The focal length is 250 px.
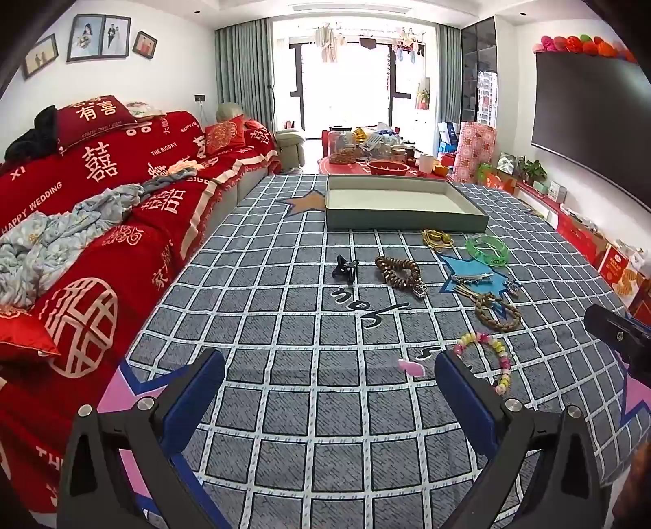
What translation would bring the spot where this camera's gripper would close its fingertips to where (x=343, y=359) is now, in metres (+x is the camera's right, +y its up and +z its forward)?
(0.013, -0.034, 0.076)

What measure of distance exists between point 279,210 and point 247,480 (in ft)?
1.44

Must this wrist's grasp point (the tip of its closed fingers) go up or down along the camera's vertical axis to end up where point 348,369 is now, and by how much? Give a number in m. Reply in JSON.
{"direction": "down", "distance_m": 0.041}

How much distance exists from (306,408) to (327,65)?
16.705ft

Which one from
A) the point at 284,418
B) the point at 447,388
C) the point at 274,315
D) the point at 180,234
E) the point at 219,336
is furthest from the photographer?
the point at 180,234

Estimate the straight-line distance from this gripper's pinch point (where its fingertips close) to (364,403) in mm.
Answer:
79

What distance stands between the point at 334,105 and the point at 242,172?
3.58m

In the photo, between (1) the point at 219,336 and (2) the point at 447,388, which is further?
(1) the point at 219,336

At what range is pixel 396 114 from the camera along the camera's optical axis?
3.99m

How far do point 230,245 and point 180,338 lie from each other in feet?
0.62

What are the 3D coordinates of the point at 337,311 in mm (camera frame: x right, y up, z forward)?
(10, -34, 253)

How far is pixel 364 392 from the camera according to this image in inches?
7.14

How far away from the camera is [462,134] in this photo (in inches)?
84.90

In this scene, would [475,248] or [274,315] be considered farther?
[475,248]

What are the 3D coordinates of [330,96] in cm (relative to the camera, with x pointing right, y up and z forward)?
(3.2, 342.5, 383.4)

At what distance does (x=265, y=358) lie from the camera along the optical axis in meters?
0.21

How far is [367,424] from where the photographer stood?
0.523 ft

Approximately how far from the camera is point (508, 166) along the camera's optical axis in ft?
6.62

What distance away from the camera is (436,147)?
299.0 centimetres

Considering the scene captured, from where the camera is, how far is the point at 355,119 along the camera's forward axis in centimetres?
408.3

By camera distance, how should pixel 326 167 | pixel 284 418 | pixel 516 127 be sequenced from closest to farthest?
pixel 284 418, pixel 326 167, pixel 516 127

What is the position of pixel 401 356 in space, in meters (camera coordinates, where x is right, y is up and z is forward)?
(0.064, -0.068, 0.206)

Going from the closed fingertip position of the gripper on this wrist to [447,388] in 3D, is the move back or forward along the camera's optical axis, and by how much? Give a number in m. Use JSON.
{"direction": "back", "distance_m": 0.042}

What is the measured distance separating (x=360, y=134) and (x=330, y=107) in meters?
3.28

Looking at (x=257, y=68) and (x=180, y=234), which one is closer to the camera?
(x=180, y=234)

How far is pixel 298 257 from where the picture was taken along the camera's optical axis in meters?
0.33

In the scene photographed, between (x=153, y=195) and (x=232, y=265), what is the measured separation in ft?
3.50
